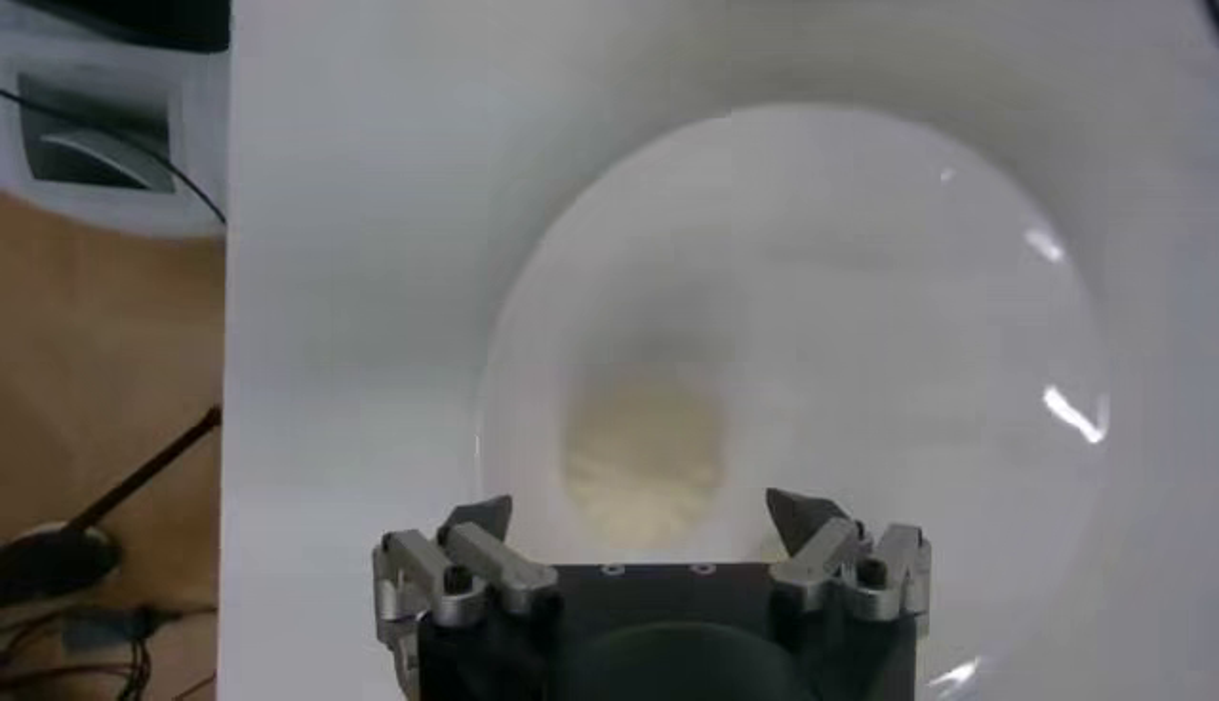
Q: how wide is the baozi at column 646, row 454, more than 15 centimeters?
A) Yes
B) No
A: B
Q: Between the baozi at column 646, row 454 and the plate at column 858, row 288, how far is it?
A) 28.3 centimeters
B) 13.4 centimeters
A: B
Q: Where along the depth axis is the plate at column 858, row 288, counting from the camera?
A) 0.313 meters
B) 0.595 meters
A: A
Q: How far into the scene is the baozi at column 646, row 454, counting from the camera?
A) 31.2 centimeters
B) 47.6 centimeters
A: A
